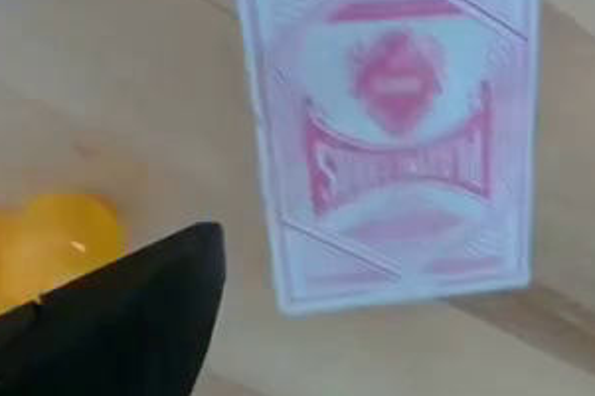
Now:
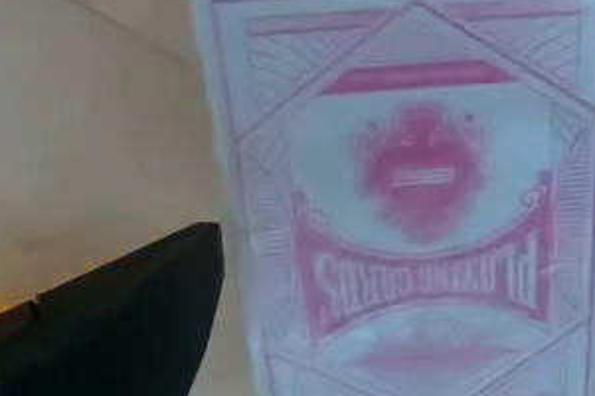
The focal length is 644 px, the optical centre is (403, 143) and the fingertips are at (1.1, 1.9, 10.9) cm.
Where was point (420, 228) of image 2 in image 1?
[395, 125]
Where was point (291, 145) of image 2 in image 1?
[301, 59]
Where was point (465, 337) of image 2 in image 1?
[429, 210]
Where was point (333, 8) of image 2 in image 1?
out of view
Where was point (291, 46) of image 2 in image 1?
out of view
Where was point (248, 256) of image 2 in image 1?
[269, 145]
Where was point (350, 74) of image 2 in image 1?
[345, 7]
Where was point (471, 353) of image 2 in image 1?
[433, 223]
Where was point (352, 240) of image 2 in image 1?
[346, 134]
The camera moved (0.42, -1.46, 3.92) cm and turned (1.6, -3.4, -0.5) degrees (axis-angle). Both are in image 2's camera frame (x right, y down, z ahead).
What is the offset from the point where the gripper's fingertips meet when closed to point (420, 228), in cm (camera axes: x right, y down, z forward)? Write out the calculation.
Match in image 1: (395, 125)
Lens distortion: small
With the camera's turn undone = (395, 125) rotated by (-1.6, 3.4, 0.5) degrees = (433, 143)
Shift in y = 143 - 228 = -85 px
Pixels from centre = 143 - 143 = 0 px
Depth = (focal length * move down - pixels from centre * move ahead) / shift = (644 * (-1.46) - 0 * 3.92) / (-85) = (-940.24 - 0) / (-85) = -940.24 / (-85) = 11.1 cm
Right of the camera = (x - centre x) * depth / focal length = (420 - 403) * 11.1 / 644 = 0.3 cm
Down from the camera = (y - centre y) * depth / focal length = (228 - 143) * 11.1 / 644 = 1.5 cm
From the fingertips = (right, down, depth) - fingertips = (0.3, 1.5, 11.1) - (1.1, 1.9, 10.9) = (-0.8, -0.4, 0.2) cm
Between the fingers? yes
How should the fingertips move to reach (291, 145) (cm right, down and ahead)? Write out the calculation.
Match in image 1: (301, 59)
Lens distortion: small
With the camera's turn undone = (301, 59) rotated by (-1.6, 3.4, 0.5) degrees = (341, 77)
Shift in y = 77 - 145 = -68 px
Pixels from centre = 77 - 143 = -66 px
Depth = (focal length * move down - pixels from centre * move ahead) / shift = (644 * (-1.46) - (-66) * 3.92) / (-68) = (-940.24 - (-258.72)) / (-68) = -681.52 / (-68) = 10.0 cm
Right of the camera = (x - centre x) * depth / focal length = (291 - 403) * 10.0 / 644 = -1.7 cm
Down from the camera = (y - centre y) * depth / focal length = (145 - 143) * 10.0 / 644 = 0.0 cm
From the fingertips = (right, down, depth) - fingertips = (-1.7, 0.0, 10.0) - (1.1, 1.9, 10.9) = (-2.8, -1.9, -0.9) cm
Between the fingers? no
